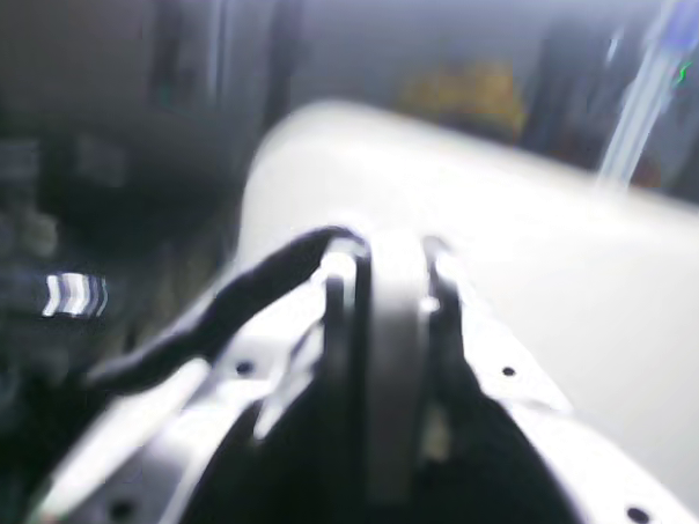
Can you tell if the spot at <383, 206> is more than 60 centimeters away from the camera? no
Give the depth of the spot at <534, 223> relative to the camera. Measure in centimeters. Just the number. 30.4
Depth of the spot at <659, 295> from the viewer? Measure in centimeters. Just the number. 30.8
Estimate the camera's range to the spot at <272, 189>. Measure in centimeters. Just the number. 31.5
